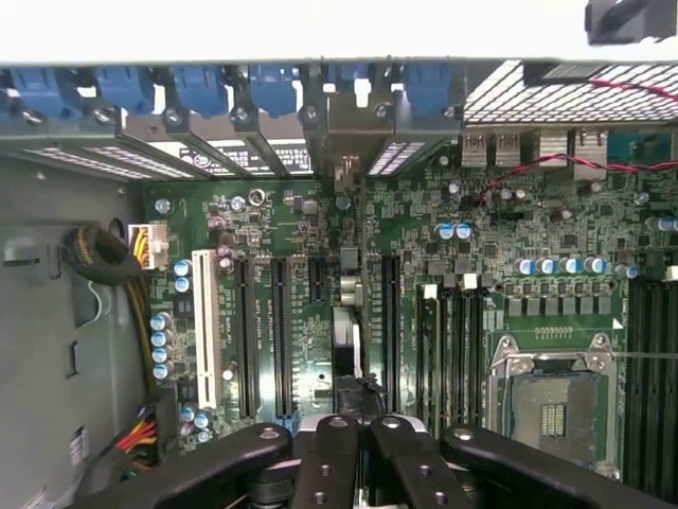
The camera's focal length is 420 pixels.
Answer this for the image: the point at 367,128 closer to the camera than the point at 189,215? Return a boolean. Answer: true
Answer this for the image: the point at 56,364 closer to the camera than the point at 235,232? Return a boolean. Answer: true
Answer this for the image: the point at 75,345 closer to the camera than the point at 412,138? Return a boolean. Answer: false
